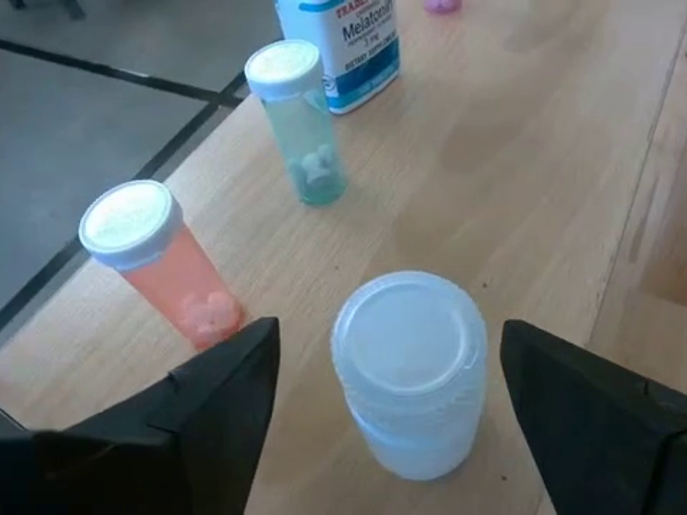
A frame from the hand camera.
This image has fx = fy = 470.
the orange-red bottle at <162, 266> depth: 0.13 m
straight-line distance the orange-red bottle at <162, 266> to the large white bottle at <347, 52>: 0.13 m
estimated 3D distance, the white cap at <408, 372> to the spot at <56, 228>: 1.98 m
